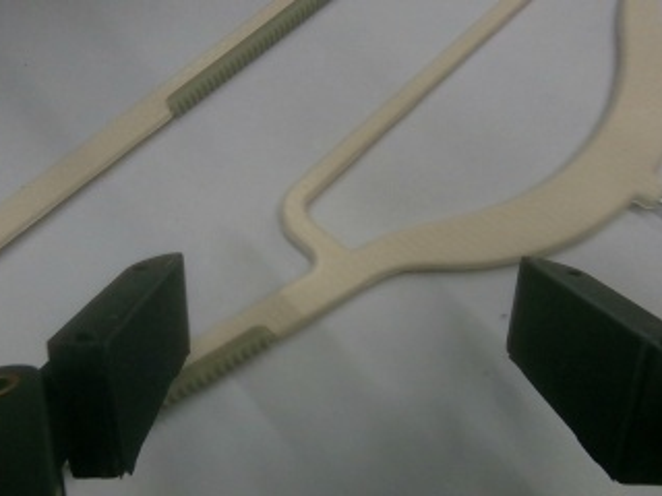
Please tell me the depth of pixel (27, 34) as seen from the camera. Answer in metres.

0.159 m.

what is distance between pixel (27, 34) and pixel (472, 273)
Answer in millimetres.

177 mm.

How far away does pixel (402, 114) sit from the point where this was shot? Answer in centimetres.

14.6 cm.

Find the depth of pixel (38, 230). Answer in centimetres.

13.0 cm.

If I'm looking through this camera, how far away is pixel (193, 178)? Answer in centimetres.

13.7 cm.

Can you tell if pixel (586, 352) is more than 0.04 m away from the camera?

Yes.

